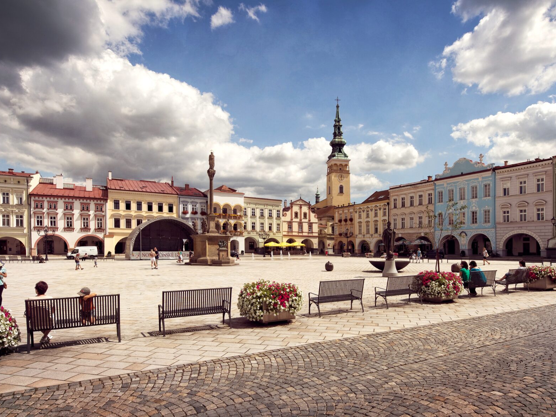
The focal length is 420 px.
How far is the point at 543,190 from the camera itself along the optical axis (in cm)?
4114

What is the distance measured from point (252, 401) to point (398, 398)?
1727 mm

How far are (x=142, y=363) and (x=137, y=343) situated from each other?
1322mm

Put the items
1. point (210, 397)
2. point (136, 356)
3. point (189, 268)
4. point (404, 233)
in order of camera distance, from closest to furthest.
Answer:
1. point (210, 397)
2. point (136, 356)
3. point (189, 268)
4. point (404, 233)

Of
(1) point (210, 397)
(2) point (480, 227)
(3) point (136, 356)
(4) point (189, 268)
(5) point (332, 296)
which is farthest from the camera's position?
(2) point (480, 227)

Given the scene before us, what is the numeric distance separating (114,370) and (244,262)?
31729 mm

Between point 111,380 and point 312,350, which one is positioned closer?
point 111,380

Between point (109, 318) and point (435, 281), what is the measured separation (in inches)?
344

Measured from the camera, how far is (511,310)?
10.9 metres

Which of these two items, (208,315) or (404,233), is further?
(404,233)

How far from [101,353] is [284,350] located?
10.1 feet

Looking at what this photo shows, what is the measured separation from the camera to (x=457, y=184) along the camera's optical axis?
50.1 m

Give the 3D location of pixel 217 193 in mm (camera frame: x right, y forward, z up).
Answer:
(-8648, 61034, 2206)

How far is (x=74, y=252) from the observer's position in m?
44.5

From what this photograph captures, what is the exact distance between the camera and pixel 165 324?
968cm

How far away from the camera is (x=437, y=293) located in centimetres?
1197

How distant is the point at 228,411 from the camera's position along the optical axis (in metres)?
4.68

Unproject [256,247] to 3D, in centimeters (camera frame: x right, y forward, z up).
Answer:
(-320, 6414, -593)

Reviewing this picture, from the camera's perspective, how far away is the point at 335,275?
22741 millimetres

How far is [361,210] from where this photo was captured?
6505cm

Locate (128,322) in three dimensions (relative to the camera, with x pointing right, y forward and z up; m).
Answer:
(-3.42, 9.78, -2.62)

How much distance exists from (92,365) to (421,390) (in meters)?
4.81

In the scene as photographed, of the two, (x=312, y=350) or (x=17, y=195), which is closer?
(x=312, y=350)
